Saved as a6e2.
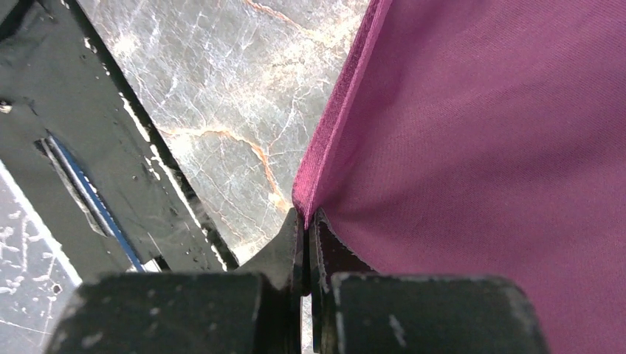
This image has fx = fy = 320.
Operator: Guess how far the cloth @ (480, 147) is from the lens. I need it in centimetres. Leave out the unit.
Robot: 13
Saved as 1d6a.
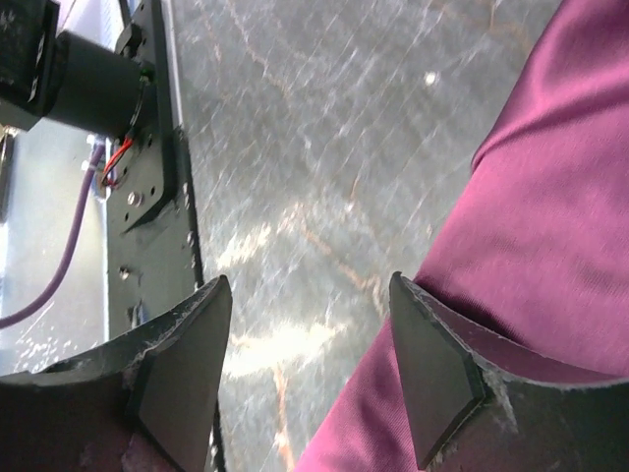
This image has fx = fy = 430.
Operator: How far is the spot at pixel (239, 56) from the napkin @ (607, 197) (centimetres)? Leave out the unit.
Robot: 21
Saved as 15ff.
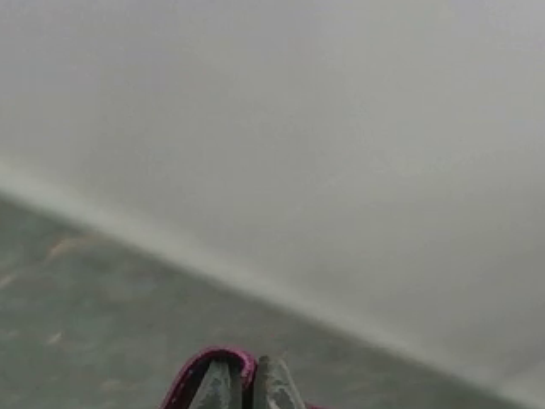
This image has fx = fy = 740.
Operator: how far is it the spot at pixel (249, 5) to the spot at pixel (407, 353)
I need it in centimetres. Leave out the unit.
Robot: 49
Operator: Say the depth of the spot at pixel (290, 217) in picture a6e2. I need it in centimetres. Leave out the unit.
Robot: 13
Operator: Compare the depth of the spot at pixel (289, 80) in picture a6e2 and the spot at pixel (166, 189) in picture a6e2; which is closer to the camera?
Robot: spot at pixel (289, 80) in picture a6e2
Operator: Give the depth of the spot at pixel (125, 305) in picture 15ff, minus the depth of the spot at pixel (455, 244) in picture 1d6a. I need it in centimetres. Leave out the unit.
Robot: 61
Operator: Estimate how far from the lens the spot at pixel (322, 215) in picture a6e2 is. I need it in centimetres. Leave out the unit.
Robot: 13
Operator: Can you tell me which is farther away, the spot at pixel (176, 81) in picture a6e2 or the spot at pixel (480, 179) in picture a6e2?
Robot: spot at pixel (176, 81) in picture a6e2
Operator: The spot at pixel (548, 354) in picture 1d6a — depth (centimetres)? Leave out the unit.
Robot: 12
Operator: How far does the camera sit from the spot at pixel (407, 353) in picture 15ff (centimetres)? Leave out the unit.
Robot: 94
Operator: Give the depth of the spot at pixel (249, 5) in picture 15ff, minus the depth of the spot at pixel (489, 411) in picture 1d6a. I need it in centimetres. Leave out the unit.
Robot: 60
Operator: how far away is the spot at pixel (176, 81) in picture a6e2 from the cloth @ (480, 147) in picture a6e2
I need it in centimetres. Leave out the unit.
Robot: 15
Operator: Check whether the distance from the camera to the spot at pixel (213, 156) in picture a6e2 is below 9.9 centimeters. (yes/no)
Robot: No.
